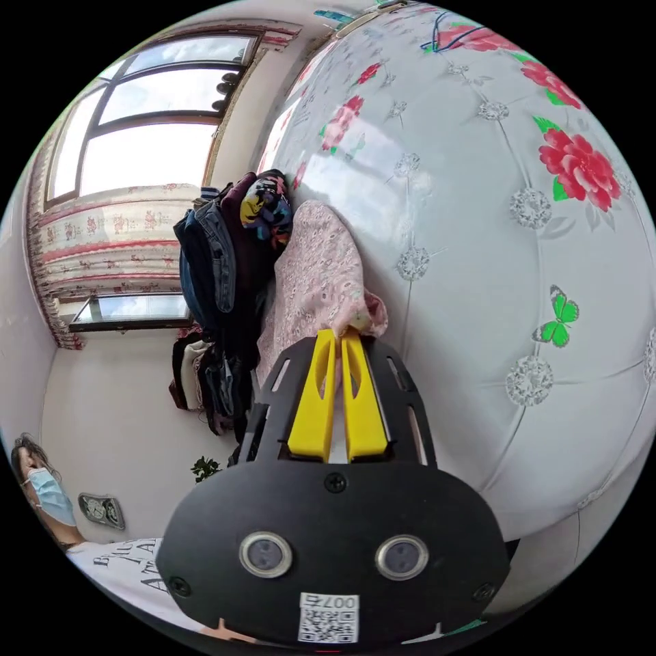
The estimated depth of point (461, 268) from the camera is 11.8cm.
The estimated depth of point (469, 352) from the camera is 11.6cm.
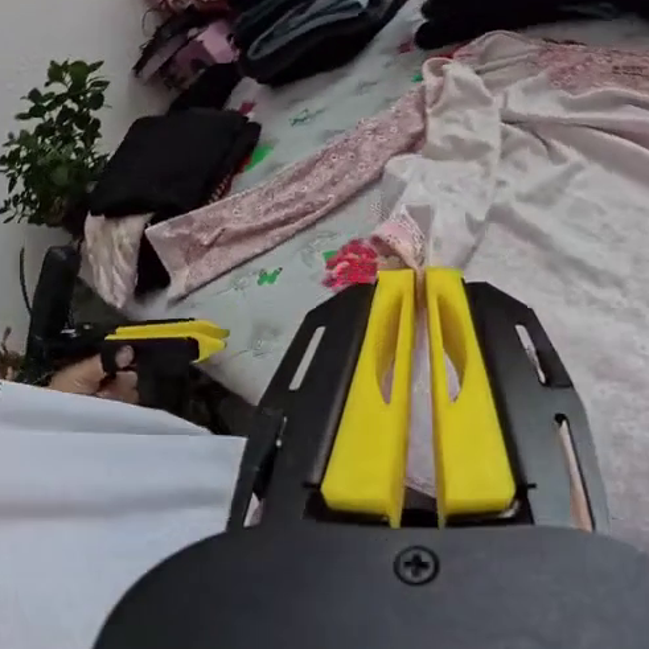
The estimated depth of point (410, 147) from the camera is 40.5cm.
The estimated depth of point (620, 57) from the camera is 26.9cm.
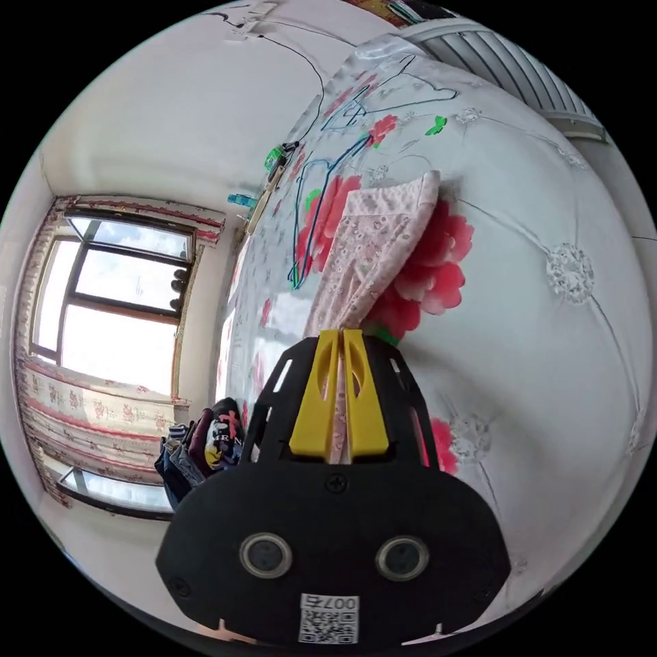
The estimated depth of point (499, 290) from the camera is 8.5cm.
The estimated depth of point (454, 441) from the camera is 9.3cm.
